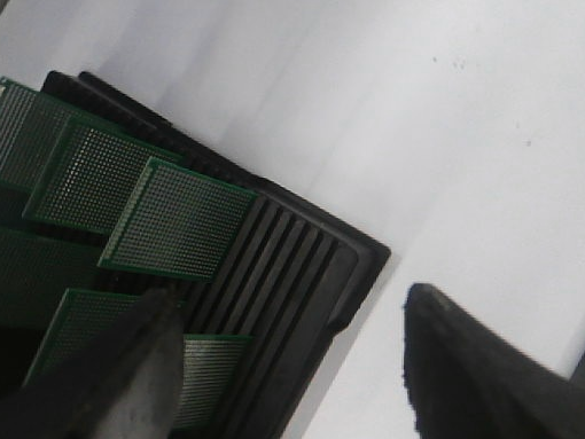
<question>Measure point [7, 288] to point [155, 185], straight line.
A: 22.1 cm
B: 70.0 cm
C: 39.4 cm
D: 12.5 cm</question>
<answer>D</answer>
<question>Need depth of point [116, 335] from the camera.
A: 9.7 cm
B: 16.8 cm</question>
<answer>A</answer>
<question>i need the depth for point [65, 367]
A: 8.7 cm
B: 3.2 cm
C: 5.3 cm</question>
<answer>A</answer>
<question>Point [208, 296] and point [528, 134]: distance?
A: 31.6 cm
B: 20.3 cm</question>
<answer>B</answer>
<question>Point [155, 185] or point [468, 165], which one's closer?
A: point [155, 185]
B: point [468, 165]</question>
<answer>A</answer>
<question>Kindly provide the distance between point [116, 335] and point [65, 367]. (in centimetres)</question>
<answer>1.1 cm.</answer>
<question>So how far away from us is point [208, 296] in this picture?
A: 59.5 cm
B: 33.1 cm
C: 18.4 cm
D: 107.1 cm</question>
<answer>B</answer>
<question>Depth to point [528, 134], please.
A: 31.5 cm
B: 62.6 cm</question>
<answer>A</answer>
